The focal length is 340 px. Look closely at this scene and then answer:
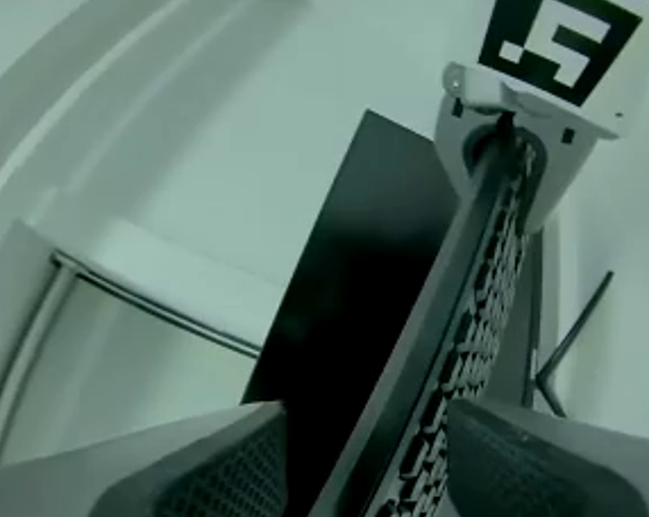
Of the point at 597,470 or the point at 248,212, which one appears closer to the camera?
the point at 597,470

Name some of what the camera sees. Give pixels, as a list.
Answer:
- keyboard (459,323)

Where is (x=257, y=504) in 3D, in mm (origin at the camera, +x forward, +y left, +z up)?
(81, 19, -65)

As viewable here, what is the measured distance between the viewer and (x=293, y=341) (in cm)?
38.4

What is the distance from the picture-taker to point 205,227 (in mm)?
695

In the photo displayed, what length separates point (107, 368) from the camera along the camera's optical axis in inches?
28.65

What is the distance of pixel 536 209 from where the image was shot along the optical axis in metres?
0.193

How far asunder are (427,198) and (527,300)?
0.225 meters

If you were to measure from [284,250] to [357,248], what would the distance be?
10.98 inches

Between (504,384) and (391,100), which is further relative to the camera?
(391,100)

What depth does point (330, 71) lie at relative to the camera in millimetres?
856

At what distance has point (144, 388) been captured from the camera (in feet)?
2.368

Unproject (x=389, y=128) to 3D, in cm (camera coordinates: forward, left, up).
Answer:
(52.8, -10.3, 21.4)

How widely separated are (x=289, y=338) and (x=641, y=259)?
52.0cm

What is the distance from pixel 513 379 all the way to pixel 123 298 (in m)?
0.829

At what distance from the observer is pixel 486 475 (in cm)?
7.0

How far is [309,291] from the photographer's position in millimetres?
408

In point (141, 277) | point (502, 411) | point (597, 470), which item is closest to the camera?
point (597, 470)
